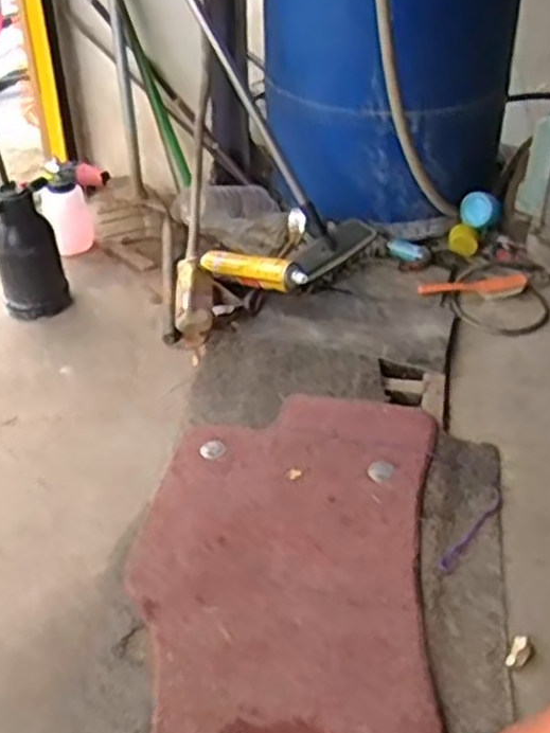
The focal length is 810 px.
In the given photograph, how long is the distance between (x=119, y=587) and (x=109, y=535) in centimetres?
9.5

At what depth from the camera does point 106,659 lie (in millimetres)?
1128

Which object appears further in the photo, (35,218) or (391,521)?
(35,218)

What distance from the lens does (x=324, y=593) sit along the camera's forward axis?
1178mm

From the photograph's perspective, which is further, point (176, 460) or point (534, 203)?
point (534, 203)

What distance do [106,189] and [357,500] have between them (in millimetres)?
1054

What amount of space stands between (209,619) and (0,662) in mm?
276

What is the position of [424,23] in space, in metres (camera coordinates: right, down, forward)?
(0.300, -0.689, 1.571)

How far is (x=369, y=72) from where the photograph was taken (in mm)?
1652

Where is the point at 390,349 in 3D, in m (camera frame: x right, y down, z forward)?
(0.223, -0.037, 1.571)

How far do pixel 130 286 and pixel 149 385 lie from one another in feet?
1.09

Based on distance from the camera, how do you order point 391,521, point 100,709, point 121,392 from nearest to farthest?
1. point 100,709
2. point 391,521
3. point 121,392

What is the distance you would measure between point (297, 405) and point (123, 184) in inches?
31.57

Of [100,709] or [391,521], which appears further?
[391,521]

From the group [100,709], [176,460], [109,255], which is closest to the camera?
[100,709]

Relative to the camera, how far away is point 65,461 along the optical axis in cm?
140.5

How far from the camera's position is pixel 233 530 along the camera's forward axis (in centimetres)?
126.0

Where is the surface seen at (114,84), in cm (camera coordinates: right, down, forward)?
(-37.0, -65.5, 183.4)

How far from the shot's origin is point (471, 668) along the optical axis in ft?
3.56

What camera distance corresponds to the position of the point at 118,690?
3.577 feet

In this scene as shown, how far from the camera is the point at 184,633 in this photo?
1.13 meters

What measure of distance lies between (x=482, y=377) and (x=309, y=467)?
425 mm

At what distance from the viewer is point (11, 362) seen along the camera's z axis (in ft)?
5.21
